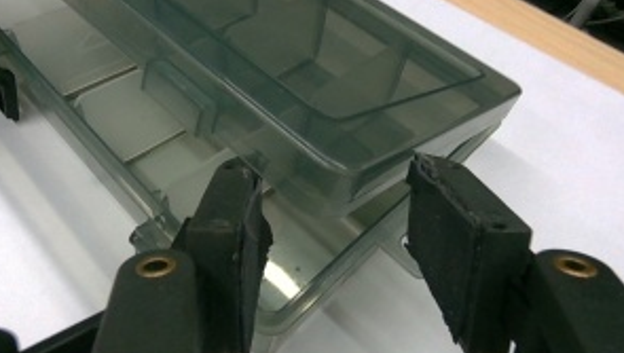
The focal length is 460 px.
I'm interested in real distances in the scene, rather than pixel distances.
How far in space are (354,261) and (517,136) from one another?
0.152 meters

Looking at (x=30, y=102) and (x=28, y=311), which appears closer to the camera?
(x=28, y=311)

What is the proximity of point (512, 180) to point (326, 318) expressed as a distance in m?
0.113

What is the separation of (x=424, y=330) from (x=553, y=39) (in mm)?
278

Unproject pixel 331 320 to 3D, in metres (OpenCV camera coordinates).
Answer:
(0.006, 0.050, 0.160)

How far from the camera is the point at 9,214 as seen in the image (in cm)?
16.5

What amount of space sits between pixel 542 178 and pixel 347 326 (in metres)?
0.123

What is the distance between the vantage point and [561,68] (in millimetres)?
278

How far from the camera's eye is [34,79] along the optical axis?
15.9 cm

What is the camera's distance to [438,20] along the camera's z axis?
29.4cm

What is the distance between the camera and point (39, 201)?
0.170 metres

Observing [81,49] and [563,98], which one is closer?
[81,49]

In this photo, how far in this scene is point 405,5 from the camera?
0.299 m

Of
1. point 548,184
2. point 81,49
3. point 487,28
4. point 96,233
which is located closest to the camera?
point 96,233

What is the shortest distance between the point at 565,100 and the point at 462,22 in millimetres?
82

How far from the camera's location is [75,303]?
149 millimetres

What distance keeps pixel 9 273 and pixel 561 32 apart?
0.383m

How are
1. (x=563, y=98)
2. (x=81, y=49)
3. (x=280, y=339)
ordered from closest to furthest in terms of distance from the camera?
(x=280, y=339)
(x=81, y=49)
(x=563, y=98)

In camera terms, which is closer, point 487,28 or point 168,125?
point 168,125

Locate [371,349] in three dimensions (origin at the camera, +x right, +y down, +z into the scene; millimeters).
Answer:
(20, 58, 156)

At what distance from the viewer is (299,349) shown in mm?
152

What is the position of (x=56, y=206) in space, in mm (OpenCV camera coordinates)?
(-96, 11, 170)

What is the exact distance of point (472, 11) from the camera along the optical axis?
1.154 feet
